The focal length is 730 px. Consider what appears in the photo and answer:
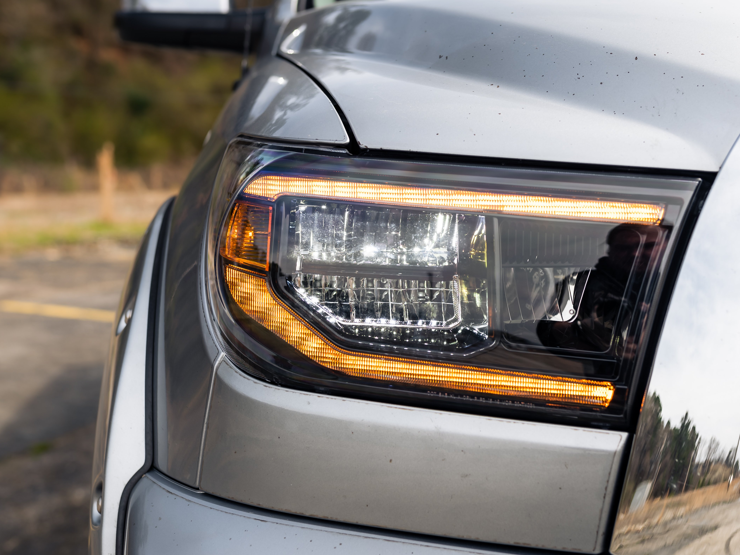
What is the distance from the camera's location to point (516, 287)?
33.5 inches

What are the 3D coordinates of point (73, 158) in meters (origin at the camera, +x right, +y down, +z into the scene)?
(-11.22, -4.54, 28.59)

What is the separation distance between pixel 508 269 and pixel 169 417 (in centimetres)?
46

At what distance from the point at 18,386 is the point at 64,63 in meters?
30.2

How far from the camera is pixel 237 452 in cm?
86

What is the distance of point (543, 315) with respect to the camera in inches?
33.3

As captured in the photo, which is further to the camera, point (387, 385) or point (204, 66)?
point (204, 66)

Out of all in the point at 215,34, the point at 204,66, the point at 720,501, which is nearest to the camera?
the point at 720,501

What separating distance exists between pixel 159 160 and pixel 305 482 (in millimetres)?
33306

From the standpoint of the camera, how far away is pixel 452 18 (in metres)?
1.07

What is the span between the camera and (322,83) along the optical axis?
3.36ft

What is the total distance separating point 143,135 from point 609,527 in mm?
33619

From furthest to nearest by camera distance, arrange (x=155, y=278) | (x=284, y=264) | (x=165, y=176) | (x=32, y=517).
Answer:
(x=165, y=176), (x=32, y=517), (x=155, y=278), (x=284, y=264)

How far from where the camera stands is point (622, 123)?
33.1 inches

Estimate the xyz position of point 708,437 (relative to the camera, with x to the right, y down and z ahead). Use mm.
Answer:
(356, 169, 757)

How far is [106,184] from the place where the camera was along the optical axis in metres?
13.6

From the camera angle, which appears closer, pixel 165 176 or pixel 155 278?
pixel 155 278

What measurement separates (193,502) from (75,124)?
31512mm

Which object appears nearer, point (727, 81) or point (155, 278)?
point (727, 81)

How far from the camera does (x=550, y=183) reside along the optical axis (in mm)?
841

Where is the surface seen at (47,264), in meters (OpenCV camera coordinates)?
(-3.88, -0.16, 9.13)

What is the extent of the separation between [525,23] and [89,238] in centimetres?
1130

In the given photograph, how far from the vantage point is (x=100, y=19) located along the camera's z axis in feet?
112
